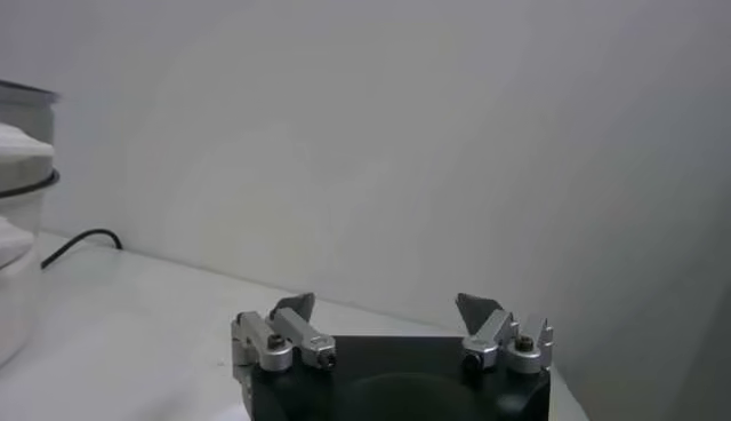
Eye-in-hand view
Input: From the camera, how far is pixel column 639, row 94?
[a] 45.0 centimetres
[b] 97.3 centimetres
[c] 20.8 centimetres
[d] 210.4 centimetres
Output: [a]
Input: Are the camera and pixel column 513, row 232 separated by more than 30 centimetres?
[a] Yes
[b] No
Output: [a]
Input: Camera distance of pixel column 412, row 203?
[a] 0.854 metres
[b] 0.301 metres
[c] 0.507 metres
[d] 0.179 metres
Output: [c]
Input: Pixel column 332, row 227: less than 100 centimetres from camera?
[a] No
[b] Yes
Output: [b]
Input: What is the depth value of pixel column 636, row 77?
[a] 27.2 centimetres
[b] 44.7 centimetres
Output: [b]
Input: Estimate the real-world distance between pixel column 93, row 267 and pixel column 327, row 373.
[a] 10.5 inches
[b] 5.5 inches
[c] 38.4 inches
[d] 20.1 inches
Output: [d]
